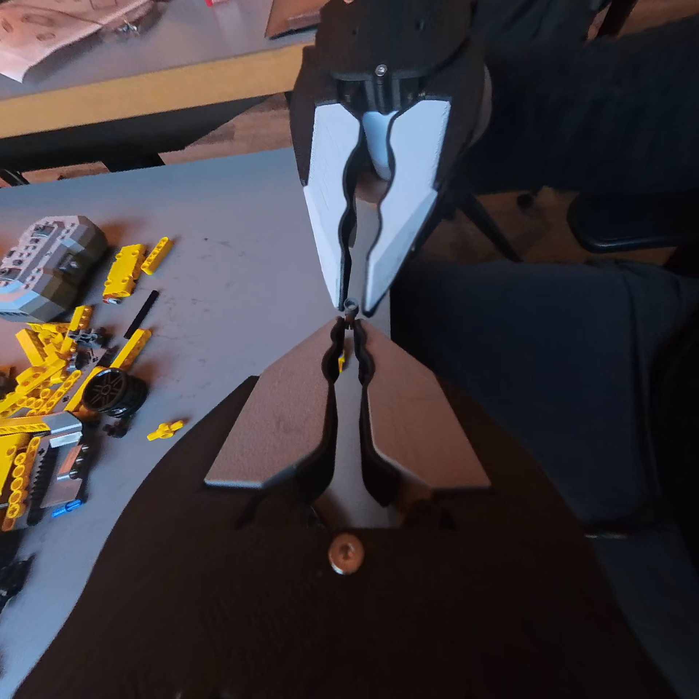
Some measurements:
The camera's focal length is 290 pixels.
Q: Identify the one closer to the camera: the surface at (x=39, y=198) or the surface at (x=11, y=592).
A: the surface at (x=11, y=592)
Q: Does the surface at (x=343, y=49) appear deeper in the image than the surface at (x=573, y=545)? Reply YES or NO.
A: YES
Q: farther from camera: the surface at (x=546, y=230) than the surface at (x=431, y=162)? Reply YES or NO.
A: YES
Q: What depth does the camera see the surface at (x=319, y=654) at?
A: 4.0 centimeters
Q: Please determine how far apart the surface at (x=431, y=162) and the surface at (x=319, y=654) are.
A: 16.3 centimeters
